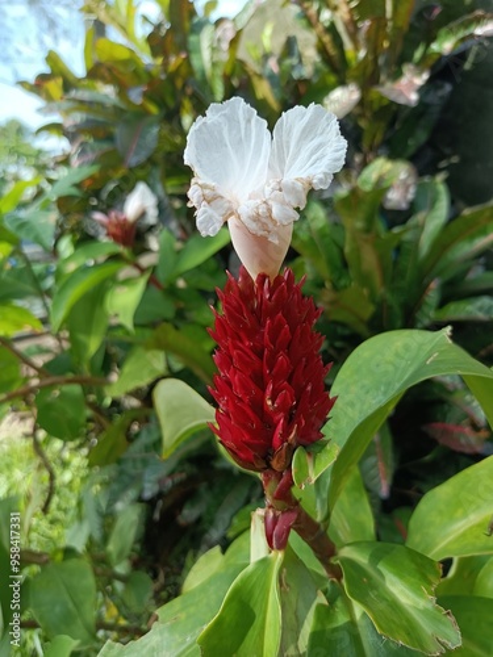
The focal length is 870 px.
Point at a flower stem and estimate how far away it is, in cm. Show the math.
Pixel: (317, 542)
Edge pixels: (299, 506), (339, 580)
Size in pixels = sqrt((339 - 299)^2 + (580 - 506)^2) = 84 px
Real size ≈ 5.2 cm
Depth = focal length * real size / size in pixels = 870 * 5.2 / 84 = 53.9 cm
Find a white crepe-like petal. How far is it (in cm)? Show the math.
Pixel: (229, 149)
Edge pixels: (224, 103), (237, 203)
Size in pixels = sqrt((237 - 224)^2 + (203 - 103)^2) = 101 px
Real size ≈ 5.3 cm
Depth = focal length * real size / size in pixels = 870 * 5.3 / 101 = 45.7 cm
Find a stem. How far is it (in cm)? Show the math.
Pixel: (49, 472)
Edge pixels: (34, 431), (47, 511)
Size in pixels = sqrt((47 - 34)^2 + (511 - 431)^2) = 81 px
Real size ≈ 8.4 cm
Depth = focal length * real size / size in pixels = 870 * 8.4 / 81 = 90.2 cm
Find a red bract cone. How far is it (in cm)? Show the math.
Pixel: (268, 371)
Edge pixels: (266, 276), (271, 468)
Size in pixels = sqrt((271 - 266)^2 + (468 - 276)^2) = 192 px
Real size ≈ 10.3 cm
Depth = focal length * real size / size in pixels = 870 * 10.3 / 192 = 46.7 cm
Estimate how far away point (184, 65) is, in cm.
104.6
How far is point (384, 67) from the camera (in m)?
1.05
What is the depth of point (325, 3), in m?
1.06
